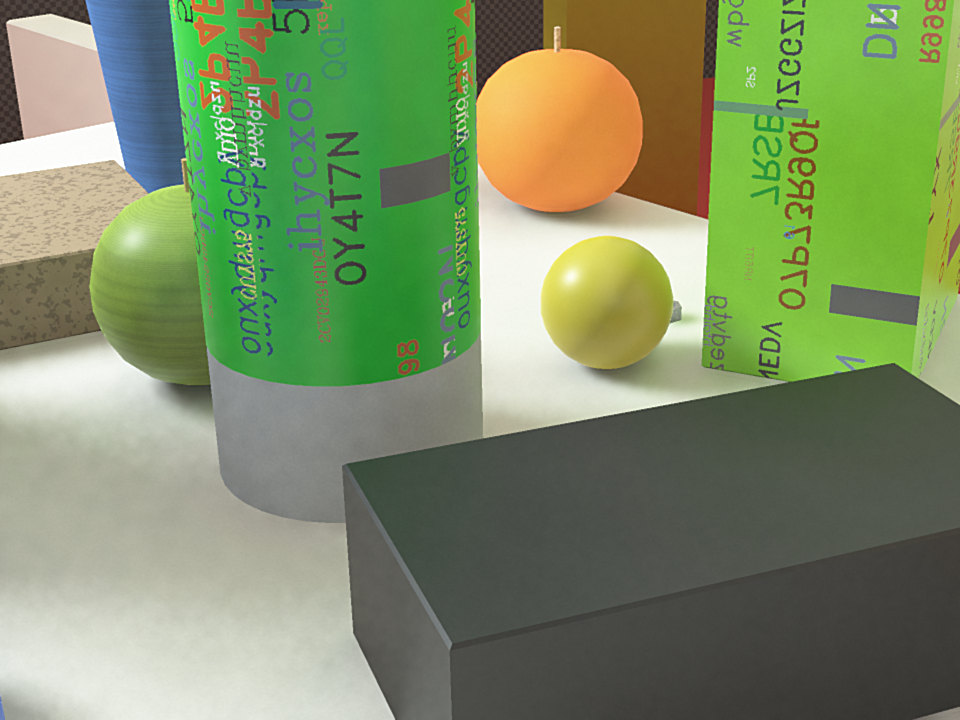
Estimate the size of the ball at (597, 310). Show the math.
Actual size ≈ 4.1 cm
Endpoints: (560, 348), (653, 255)
Size in pixels = √((653 - 560)² + (348 - 255)²) = 132 px
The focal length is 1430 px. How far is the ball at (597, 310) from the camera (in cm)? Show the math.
Depth = focal length × actual size / size in pixels = 1430 × 4.1 / 132 = 44.4 cm
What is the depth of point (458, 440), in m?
0.386
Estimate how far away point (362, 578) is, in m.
0.310
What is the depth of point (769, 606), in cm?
27.2
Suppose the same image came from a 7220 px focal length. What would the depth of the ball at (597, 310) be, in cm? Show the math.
Depth = focal length × actual size / size in pixels = 7220 × 4.1 / 132 = 224.3 cm
